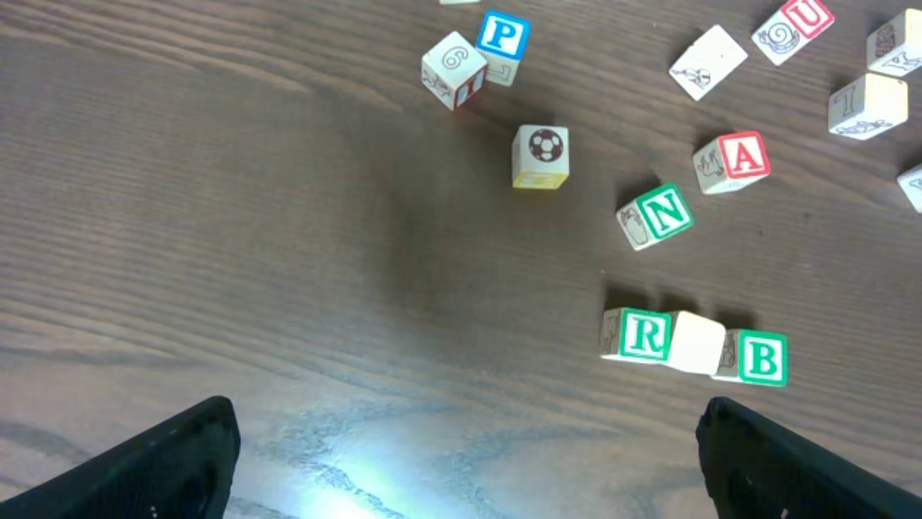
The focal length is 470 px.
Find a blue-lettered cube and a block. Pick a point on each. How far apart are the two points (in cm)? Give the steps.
Blue-lettered cube: pixel (504, 29), depth ≈ 29.4 cm
Block: pixel (715, 55), depth ≈ 30.5 cm
Offset across the image ≈ 14.0 cm
Depth offset = 30.5 - 29.4 = 1.1 cm
Straight-line distance = √(offset across the image² + depth offset²) = √(14.0² + 1.1²) = 14.0 cm
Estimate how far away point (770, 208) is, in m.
0.321
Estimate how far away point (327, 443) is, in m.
0.270
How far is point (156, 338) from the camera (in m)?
0.273
